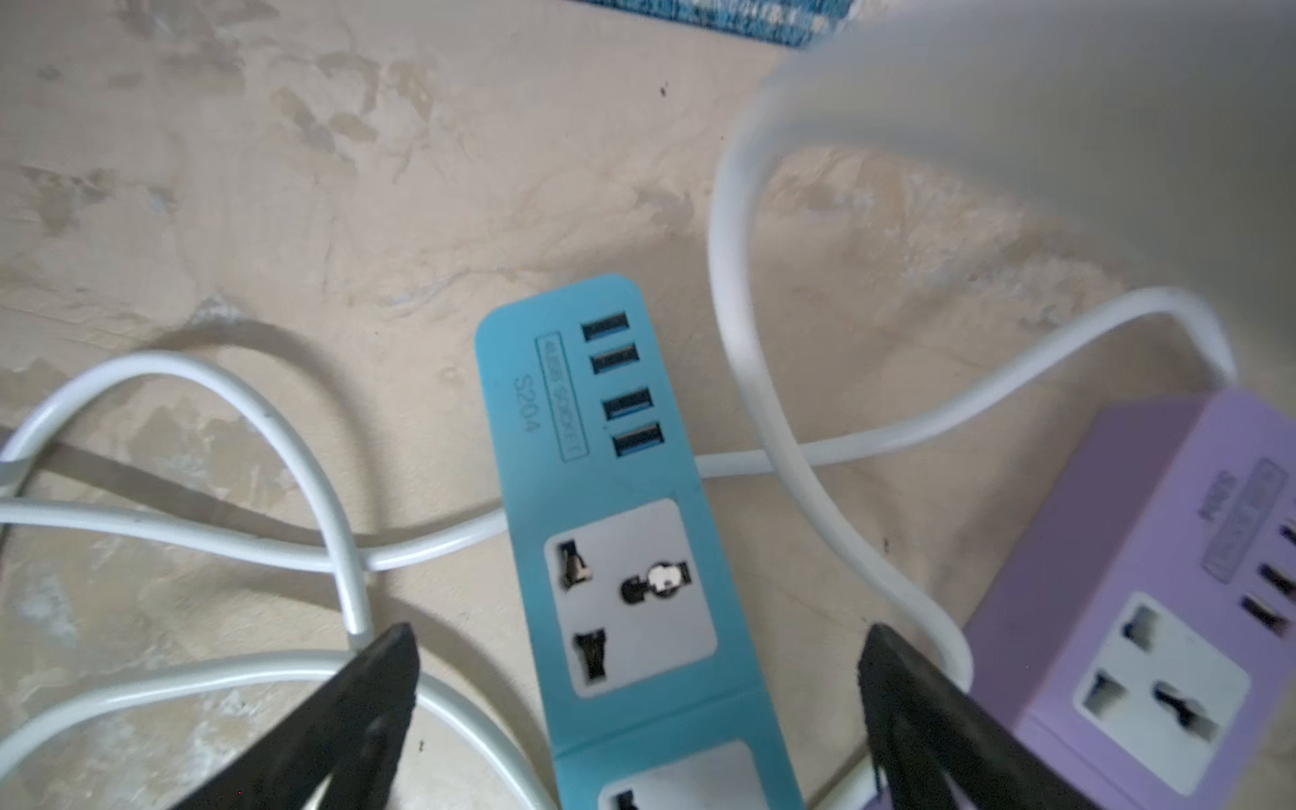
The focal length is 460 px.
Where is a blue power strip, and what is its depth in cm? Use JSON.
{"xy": [603, 449], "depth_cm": 11.0}
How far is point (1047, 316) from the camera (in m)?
0.159
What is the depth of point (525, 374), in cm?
11.6
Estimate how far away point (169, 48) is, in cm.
17.5
